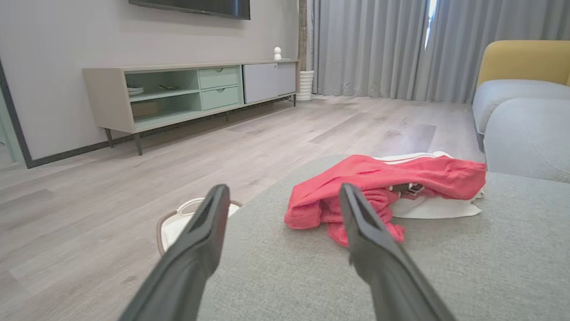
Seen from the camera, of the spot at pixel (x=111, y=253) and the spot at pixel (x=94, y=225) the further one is the spot at pixel (x=94, y=225).
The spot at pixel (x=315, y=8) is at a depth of 386 centimetres.
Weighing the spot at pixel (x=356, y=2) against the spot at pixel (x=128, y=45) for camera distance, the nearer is the spot at pixel (x=128, y=45).
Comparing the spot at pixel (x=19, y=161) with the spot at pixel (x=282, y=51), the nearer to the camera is the spot at pixel (x=19, y=161).
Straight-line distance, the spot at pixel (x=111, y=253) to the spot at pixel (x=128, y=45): 155 centimetres.
